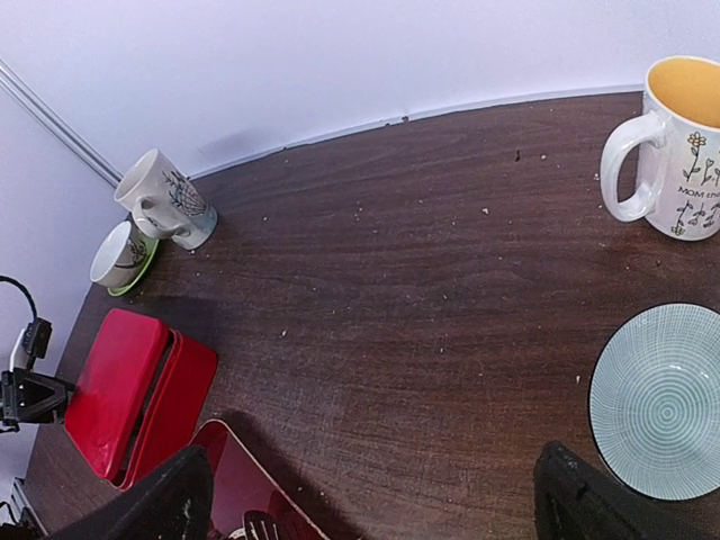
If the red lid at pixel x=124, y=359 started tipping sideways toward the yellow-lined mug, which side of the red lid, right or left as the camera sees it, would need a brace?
right
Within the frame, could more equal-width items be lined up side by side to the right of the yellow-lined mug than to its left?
no
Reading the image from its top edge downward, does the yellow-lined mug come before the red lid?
yes
